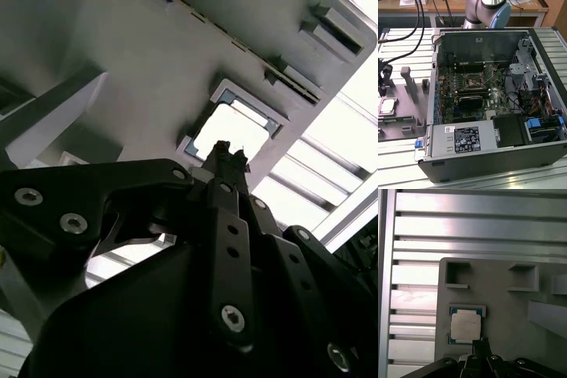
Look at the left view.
Tell me the distance between the camera and the cpu @ x=233, y=130.
About 21.7 cm.
What's the camera depth reading for point x=373, y=125?
About 23.2 cm.
How far off is point x=219, y=118 from whoever took this picture?
About 21.3 cm.
Is the camera more than 40 cm away from point x=355, y=122? Reply YES or NO.
NO.
I'd like to know the distance between the cpu @ x=233, y=130 and point x=355, y=122.
About 9.7 cm.
Pick the farther one: point x=263, y=150 or point x=176, y=250.
Point x=263, y=150.
Give me the range from the camera to point x=293, y=222.
About 28.5 cm.
Camera distance of point x=298, y=180?
About 26.2 cm.
